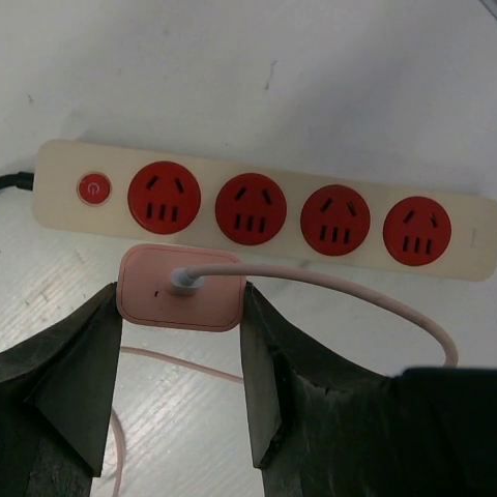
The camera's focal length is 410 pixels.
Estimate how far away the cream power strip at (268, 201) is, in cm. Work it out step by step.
Actual span ~ 4.4 cm
Opposite edges: (262, 254), (273, 170)
Apparent span = sqrt((273 - 262)**2 + (254 - 170)**2) = 85 px
Depth = focal length * actual span / apparent span = 410 * 4.4 / 85 = 21.2 cm
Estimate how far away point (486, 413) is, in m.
0.032
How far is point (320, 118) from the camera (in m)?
0.238
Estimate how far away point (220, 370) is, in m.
0.245
